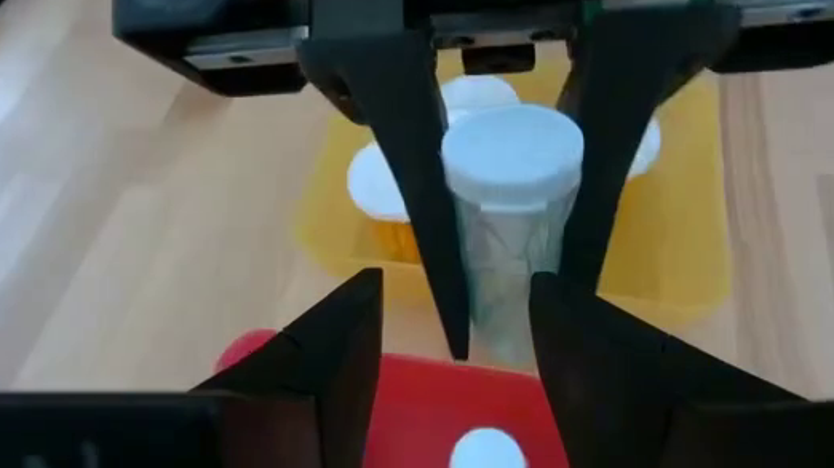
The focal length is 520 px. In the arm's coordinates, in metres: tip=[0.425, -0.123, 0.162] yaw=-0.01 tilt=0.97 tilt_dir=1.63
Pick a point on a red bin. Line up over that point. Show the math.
Red bin: pixel (405, 430)
Where the gripper would land: (458, 333)
Error right in the picture ~ -0.023 m
Error up in the picture ~ -0.002 m
Picture right, in the arm's axes = (cos(yaw), sin(yaw)) = (cos(-0.01), sin(-0.01)) = (1.000, -0.010)
Picture up, in the arm's axes = (-sin(yaw), cos(yaw)) = (0.010, 1.000)
Move = error right * picture right + error up * picture up = -0.023 * (1.000, -0.010) + (-0.002) * (0.010, 1.000) = (-0.023, -0.002) m
New position = tip + move = (0.425, -0.123) + (-0.023, -0.002) = (0.402, -0.125) m
Distance to move = sqrt((-0.023)**2 + (-0.002)**2) = 0.023 m
Lined up already (within 0.02 m)? 0.023 >= 0.02, so no
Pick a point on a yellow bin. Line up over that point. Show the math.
Yellow bin: pixel (692, 222)
Where the gripper would land: (458, 333)
Error right in the picture ~ 0.118 m
Error up in the picture ~ 0.097 m
Picture right, in the arm's axes = (cos(yaw), sin(yaw)) = (cos(-0.01), sin(-0.01)) = (1.000, -0.010)
Picture up, in the arm's axes = (-sin(yaw), cos(yaw)) = (0.010, 1.000)
Move = error right * picture right + error up * picture up = 0.118 * (1.000, -0.010) + 0.097 * (0.010, 1.000) = (0.119, 0.096) m
New position = tip + move = (0.425, -0.123) + (0.119, 0.096) = (0.544, -0.027) m
Distance to move = sqrt(0.119**2 + 0.096**2) = 0.153 m
Lined up already (within 0.02 m)? 0.153 >= 0.02, so no
